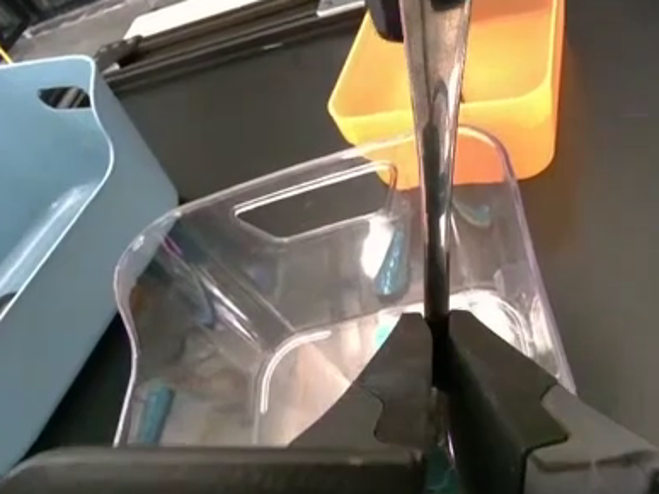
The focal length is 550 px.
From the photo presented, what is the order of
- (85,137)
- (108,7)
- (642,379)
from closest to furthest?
1. (642,379)
2. (85,137)
3. (108,7)

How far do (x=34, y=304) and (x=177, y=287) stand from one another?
120mm

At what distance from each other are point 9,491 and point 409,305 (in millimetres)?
279

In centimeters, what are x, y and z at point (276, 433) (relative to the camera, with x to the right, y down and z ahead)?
(-2.7, 9.8, 29.6)

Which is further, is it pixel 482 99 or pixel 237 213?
pixel 482 99

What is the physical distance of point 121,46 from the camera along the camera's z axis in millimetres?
651

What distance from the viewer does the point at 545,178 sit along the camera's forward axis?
0.32 meters

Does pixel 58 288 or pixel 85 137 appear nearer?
pixel 58 288

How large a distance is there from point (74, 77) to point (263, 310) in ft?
0.76

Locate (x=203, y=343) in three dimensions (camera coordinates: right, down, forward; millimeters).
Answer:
(-61, 47, 280)

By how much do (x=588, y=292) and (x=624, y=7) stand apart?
0.789ft

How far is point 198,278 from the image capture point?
0.876 feet

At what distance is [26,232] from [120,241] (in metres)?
0.17

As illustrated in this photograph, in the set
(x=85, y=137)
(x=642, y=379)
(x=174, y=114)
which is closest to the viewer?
(x=642, y=379)

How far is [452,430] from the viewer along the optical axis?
0.09 m

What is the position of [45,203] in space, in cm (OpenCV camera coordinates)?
(-25.0, -3.9, 50.9)

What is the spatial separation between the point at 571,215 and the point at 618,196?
0.03m

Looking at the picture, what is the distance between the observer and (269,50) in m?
0.55

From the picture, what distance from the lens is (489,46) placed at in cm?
40.6

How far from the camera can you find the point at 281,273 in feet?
0.92

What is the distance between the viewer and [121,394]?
14.23 inches

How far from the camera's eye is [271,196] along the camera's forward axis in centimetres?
24.3

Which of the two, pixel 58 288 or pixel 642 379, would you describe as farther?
pixel 58 288
